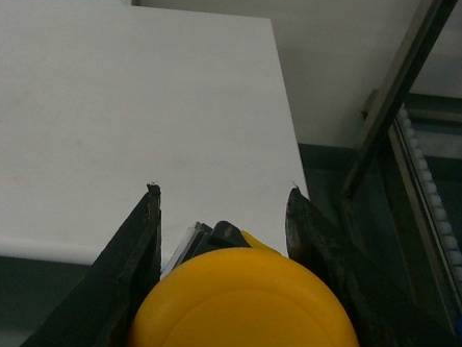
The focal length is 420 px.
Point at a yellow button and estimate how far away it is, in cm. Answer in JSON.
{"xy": [247, 305], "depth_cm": 6.5}
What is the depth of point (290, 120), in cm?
54.4
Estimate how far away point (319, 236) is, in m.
0.081
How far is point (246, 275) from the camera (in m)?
0.068
